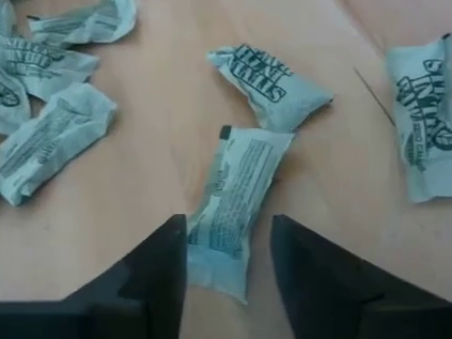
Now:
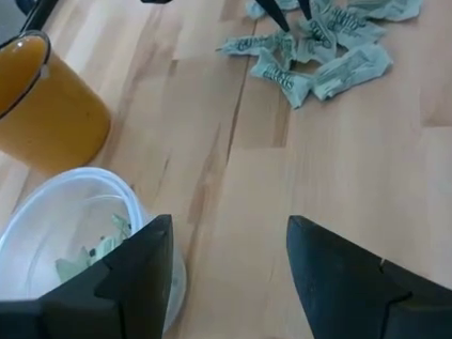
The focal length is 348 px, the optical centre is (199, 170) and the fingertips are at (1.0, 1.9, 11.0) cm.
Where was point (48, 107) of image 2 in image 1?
out of view
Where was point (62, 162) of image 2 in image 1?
out of view
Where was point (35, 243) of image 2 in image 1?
out of view
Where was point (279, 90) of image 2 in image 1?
out of view
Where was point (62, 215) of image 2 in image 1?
out of view
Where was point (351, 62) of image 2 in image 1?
[51, 123]
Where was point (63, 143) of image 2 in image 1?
out of view
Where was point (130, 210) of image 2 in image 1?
out of view
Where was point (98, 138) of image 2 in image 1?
out of view
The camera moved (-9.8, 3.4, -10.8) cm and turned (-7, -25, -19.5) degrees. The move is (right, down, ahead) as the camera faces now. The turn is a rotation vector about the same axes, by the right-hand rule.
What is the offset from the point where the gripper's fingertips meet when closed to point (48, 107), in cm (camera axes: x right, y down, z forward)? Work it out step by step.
Match in image 1: out of view, so can't triangulate
Estimated depth ≈ 28.2 cm
Right of the camera ≈ -12.4 cm
Down from the camera ≈ -5.1 cm
Offset = (right, down, depth) - fingertips = (-12.4, -5.1, 28.2) - (1.0, 1.9, 11.0) = (-13.4, -7.0, 17.2) cm
If I closed now, would that point be between the fingertips? no
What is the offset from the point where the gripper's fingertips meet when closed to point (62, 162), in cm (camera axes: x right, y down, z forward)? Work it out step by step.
Match in image 1: out of view, so can't triangulate
Estimated depth ≈ 32.3 cm
Right of the camera = (x - centre x) × depth / focal length = (62 - 199) × 32.3 / 348 = -12.7 cm
Down from the camera = (y - centre y) × depth / focal length = (162 - 170) × 32.3 / 348 = -0.7 cm
Offset = (right, down, depth) - fingertips = (-12.7, -0.7, 32.3) - (1.0, 1.9, 11.0) = (-13.7, -2.6, 21.3) cm
If I closed now, would that point be between the fingertips? no
